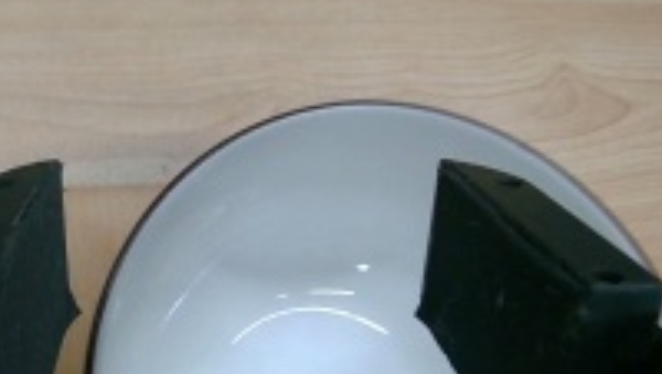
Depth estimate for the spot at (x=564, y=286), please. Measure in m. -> 0.083
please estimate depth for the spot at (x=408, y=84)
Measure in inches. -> 9.5
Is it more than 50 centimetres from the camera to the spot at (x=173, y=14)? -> no
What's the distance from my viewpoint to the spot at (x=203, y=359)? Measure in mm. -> 174
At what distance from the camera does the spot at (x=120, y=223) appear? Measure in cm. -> 18.6
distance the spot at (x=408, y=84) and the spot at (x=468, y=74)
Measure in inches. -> 0.9
